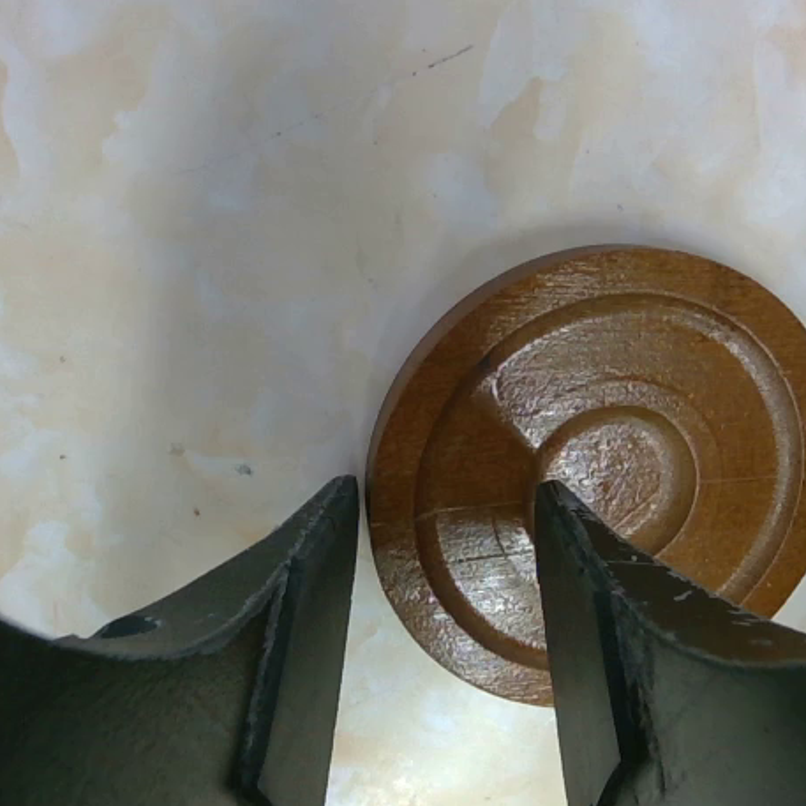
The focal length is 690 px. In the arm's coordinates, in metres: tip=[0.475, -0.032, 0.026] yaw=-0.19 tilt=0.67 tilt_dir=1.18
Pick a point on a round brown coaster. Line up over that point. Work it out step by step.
Round brown coaster: pixel (628, 434)
Going straight down, the gripper lands at: (447, 497)
Offset right in the picture ≈ 0.040 m
Offset up in the picture ≈ 0.013 m
Picture right, in the arm's axes = (cos(yaw), sin(yaw)) = (cos(-0.19), sin(-0.19)) = (0.982, -0.189)
Picture up, in the arm's axes = (-sin(yaw), cos(yaw)) = (0.189, 0.982)
Move = offset right · picture right + offset up · picture up = 0.040 · (0.982, -0.189) + 0.013 · (0.189, 0.982) = (0.042, 0.005) m
New position = tip + move = (0.475, -0.032) + (0.042, 0.005) = (0.517, -0.027) m
Length of the move = √(0.042² + 0.005²) = 0.042 m
Lined up before moving (within 0.02 m)? 0.042 ≥ 0.02, so no
